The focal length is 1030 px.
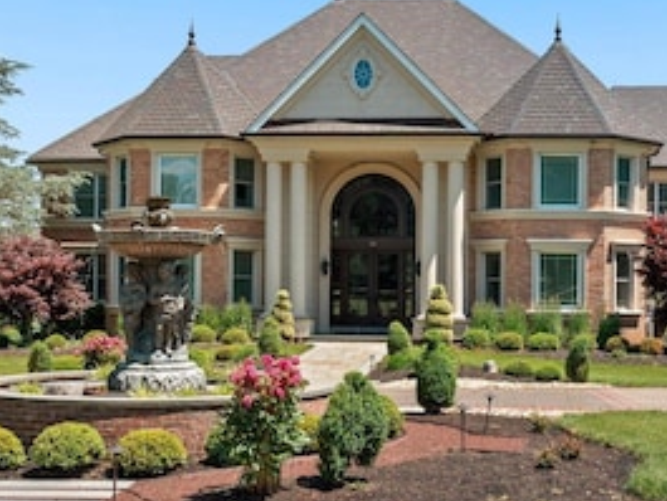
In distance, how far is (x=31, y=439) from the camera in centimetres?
1408

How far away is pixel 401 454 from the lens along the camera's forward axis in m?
13.3

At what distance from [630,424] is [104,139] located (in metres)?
23.3

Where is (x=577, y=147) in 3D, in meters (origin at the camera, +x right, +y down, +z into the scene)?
(7.60, -3.21, 31.66)

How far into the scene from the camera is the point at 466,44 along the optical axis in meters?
37.7

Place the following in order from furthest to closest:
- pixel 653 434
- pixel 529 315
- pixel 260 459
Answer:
pixel 529 315 → pixel 653 434 → pixel 260 459

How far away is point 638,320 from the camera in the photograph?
106 feet

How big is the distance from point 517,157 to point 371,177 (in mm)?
5377

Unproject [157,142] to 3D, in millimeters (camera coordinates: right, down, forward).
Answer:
(-5634, -3487, 33682)

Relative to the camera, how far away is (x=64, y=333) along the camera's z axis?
35.1 m

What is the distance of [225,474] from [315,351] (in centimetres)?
1658

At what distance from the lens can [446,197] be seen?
32.5m

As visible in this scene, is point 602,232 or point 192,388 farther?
point 602,232

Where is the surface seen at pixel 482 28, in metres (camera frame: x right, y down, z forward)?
(5.59, -8.31, 38.42)

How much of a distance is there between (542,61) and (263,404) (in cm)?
2499

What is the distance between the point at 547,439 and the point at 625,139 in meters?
19.6

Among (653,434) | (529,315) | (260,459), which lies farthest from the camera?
(529,315)

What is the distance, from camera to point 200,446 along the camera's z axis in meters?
13.4

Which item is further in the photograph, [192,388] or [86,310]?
[86,310]

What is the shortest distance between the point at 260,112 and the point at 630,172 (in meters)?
12.4

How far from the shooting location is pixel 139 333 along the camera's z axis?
16.0 meters

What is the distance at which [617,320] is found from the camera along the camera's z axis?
31.0 meters

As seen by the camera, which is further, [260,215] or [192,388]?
[260,215]
